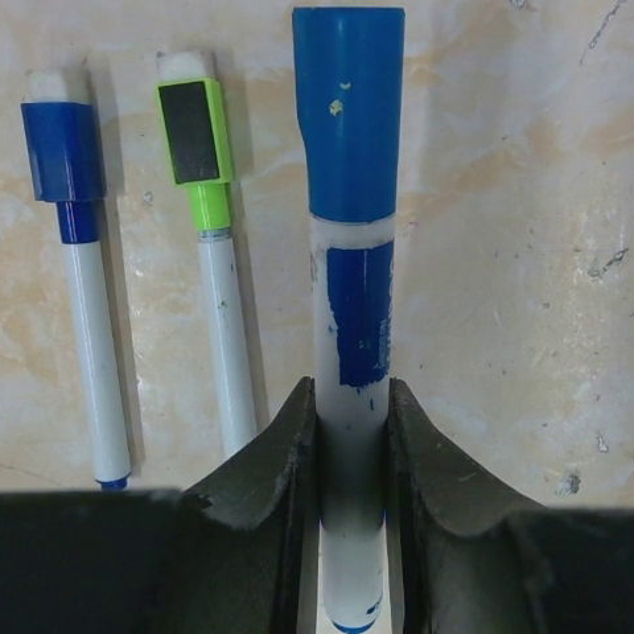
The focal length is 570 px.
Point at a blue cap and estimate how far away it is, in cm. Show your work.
Pixel: (346, 38)
Edges: (299, 114), (399, 114)
Size in the image = 399 - 299 = 100 px
Real size ≈ 1.5 cm
Distance from the camera = focal length * real size / size in the image = 570 * 1.5 / 100 = 8.6 cm
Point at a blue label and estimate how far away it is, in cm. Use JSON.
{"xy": [358, 267], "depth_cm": 9.5}
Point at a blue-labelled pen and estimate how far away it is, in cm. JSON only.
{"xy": [58, 115], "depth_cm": 13.1}
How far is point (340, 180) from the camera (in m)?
0.088
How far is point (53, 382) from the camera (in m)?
0.161
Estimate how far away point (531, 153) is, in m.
0.141
